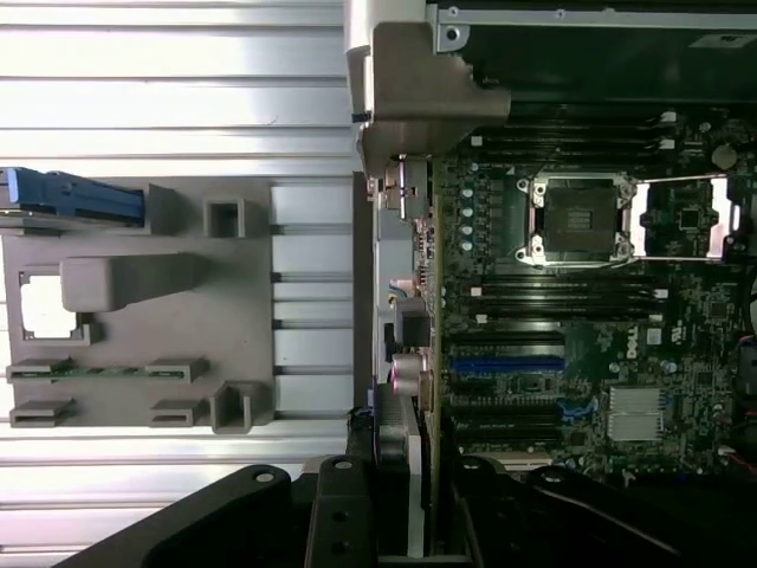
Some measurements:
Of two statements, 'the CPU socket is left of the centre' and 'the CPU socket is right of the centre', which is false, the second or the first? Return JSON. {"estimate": "the first"}
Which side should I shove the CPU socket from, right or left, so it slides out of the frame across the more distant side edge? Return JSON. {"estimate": "right"}
